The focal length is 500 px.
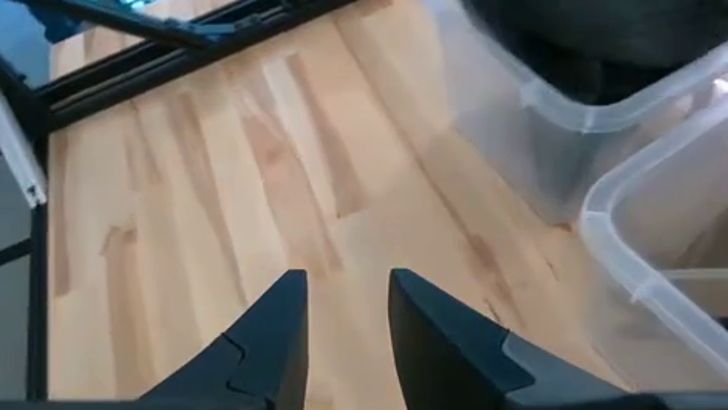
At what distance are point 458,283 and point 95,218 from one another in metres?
0.369

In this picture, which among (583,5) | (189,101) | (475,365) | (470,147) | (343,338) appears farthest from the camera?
(189,101)

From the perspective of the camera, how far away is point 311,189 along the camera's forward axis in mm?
474

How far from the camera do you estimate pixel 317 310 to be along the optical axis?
40.5 centimetres

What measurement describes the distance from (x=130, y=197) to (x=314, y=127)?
0.677 ft

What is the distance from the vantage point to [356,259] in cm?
42.6

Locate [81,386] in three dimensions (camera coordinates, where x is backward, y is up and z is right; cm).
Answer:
(-39.8, -15.3, -23.9)

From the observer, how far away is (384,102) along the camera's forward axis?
1.705 feet

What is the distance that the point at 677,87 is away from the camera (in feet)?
0.960

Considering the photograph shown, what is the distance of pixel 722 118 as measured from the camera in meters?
0.270

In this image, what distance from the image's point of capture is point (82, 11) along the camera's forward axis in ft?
1.644

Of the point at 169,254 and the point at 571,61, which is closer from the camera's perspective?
the point at 571,61

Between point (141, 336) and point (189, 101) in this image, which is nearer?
point (141, 336)

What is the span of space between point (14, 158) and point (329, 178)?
358 mm

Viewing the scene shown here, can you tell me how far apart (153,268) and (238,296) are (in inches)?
3.79

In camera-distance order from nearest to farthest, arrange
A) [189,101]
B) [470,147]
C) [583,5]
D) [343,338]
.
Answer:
[583,5], [343,338], [470,147], [189,101]

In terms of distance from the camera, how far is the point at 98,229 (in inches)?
19.26

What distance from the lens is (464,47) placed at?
1.221 ft

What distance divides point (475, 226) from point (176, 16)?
1.655ft

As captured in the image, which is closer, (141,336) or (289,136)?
(141,336)

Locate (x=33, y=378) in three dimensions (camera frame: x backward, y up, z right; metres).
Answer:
(-0.408, -0.152, -0.290)

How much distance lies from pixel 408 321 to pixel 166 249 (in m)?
0.419

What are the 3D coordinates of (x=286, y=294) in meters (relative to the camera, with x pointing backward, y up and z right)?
(-0.088, -0.016, -0.014)
